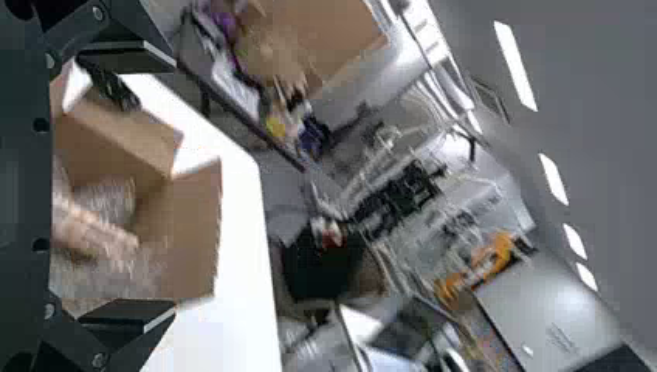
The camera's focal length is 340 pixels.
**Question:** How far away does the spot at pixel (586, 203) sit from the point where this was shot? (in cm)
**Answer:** approximately 489.4cm

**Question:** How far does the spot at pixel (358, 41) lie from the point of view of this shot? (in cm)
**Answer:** approximately 368.5cm

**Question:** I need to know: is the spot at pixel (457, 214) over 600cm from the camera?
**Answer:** no

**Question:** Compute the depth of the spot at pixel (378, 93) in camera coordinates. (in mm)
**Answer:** approximately 5450mm

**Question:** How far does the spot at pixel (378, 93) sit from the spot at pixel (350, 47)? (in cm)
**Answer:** approximately 182.6cm

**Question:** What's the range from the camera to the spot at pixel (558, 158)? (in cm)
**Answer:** approximately 466.0cm

